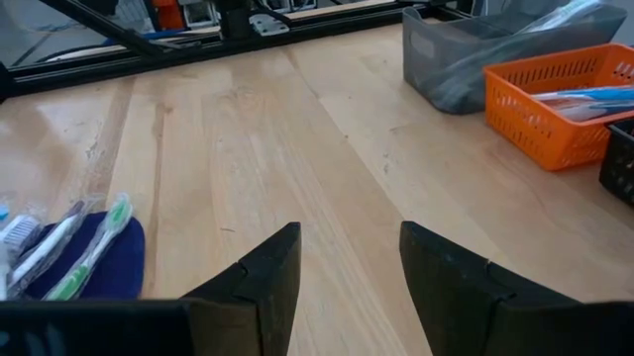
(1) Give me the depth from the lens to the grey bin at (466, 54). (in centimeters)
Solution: approximately 30.8 centimeters
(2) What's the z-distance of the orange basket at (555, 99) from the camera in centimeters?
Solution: approximately 28.0 centimeters
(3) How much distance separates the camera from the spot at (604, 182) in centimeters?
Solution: approximately 24.9 centimeters
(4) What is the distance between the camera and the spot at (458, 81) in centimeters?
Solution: approximately 32.9 centimeters
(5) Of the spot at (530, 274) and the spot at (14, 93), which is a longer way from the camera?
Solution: the spot at (14, 93)
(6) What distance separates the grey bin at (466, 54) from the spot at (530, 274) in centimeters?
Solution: approximately 20.9 centimeters
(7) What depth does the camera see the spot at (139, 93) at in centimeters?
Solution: approximately 45.3 centimeters
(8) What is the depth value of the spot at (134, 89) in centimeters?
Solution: approximately 46.3 centimeters
